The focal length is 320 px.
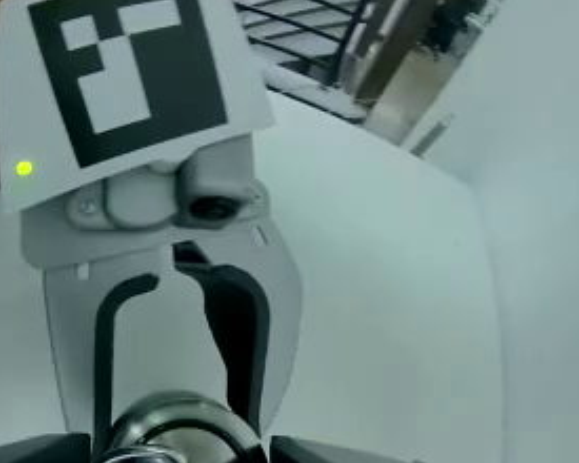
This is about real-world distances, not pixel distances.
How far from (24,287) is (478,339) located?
1.460 ft

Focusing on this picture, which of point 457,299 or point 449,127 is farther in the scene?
point 449,127

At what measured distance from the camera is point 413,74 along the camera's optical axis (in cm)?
280.5

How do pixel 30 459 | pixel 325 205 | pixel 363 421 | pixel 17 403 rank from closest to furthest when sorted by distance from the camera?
pixel 30 459
pixel 17 403
pixel 363 421
pixel 325 205

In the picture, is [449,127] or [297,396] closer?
[297,396]

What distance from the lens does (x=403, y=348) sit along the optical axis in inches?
11.33

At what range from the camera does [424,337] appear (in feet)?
0.99

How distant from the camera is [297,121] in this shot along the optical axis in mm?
446

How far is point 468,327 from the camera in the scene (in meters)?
0.33

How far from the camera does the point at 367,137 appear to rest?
475 mm

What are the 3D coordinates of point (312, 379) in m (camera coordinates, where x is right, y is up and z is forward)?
(0.023, -0.116, 0.242)

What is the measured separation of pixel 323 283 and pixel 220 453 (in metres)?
0.23

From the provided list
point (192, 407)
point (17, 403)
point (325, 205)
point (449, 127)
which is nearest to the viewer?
point (192, 407)

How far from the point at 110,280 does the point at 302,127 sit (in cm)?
38.1

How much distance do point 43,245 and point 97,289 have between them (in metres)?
0.03

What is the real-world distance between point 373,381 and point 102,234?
0.24 metres

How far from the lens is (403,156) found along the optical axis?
1.565 feet

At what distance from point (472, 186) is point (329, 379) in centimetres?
40.6

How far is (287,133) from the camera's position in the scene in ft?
1.38

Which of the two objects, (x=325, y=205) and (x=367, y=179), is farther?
(x=367, y=179)

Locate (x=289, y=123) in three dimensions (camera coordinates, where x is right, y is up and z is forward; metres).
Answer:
(0.004, 0.145, 0.437)

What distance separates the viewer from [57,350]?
0.09 meters

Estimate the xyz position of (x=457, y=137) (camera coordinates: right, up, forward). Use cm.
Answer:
(35.2, 19.6, 67.0)
